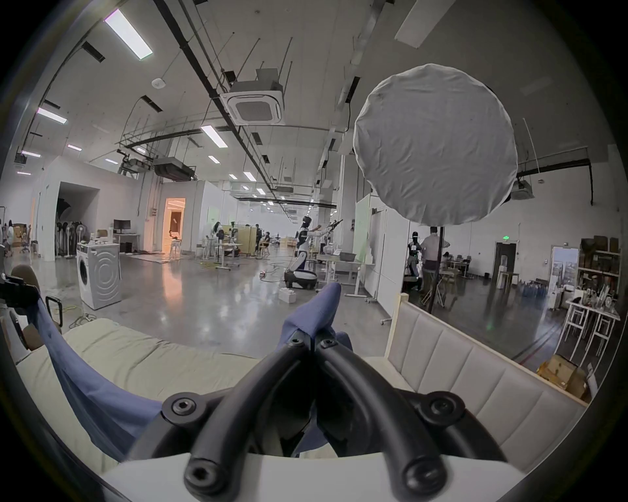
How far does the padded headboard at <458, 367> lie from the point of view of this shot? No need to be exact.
approx. 0.4 m

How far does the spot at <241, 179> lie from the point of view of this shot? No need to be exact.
approx. 7.1 m

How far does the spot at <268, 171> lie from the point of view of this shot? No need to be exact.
approx. 7.6 m

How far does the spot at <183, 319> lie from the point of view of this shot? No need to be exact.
approx. 1.9 m

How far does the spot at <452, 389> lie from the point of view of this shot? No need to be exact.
approx. 0.4 m

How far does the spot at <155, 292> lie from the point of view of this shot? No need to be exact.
approx. 2.4 m

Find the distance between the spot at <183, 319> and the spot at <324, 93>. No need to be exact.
approx. 5.6 m

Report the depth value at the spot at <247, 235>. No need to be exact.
approx. 6.6 m

